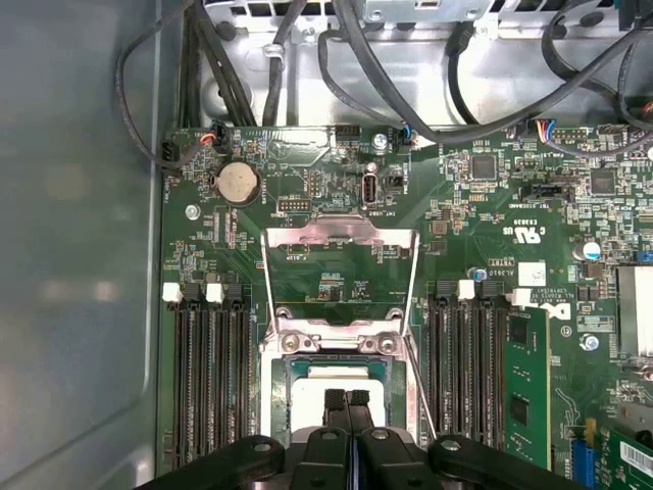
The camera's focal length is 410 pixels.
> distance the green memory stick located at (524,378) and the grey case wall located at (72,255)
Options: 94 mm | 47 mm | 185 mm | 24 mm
185 mm
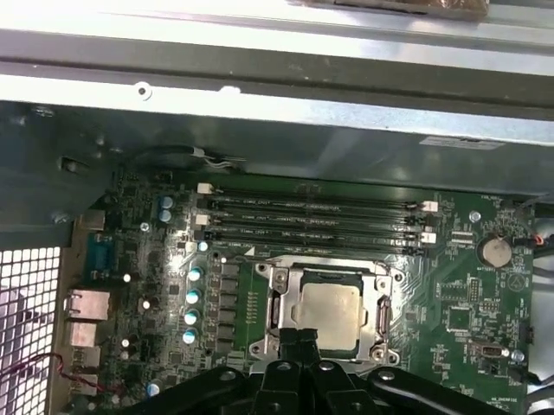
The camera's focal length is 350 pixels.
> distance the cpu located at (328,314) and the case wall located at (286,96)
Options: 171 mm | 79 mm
171 mm
